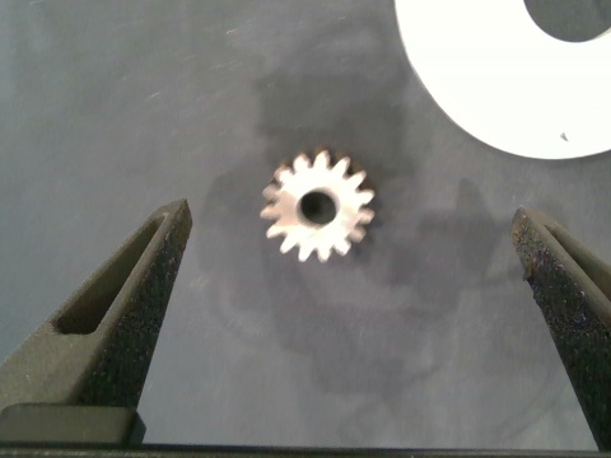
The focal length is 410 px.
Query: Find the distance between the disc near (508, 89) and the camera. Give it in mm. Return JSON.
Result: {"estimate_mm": 161}
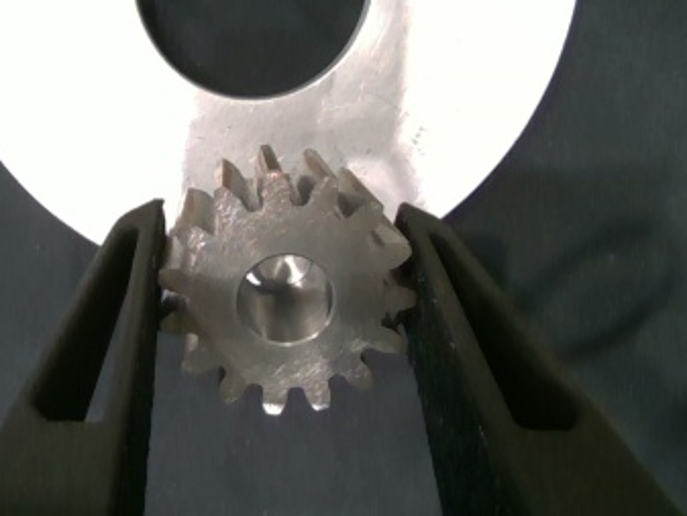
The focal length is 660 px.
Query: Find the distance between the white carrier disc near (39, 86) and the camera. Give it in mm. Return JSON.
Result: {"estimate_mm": 136}
